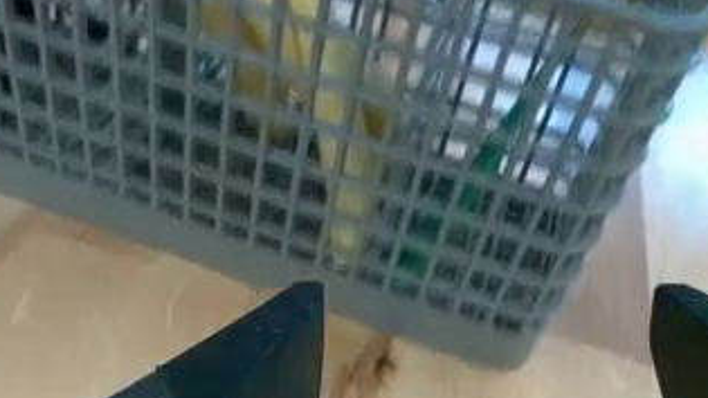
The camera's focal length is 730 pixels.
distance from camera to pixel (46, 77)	231mm.
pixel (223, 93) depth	214mm.
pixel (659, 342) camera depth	94mm.
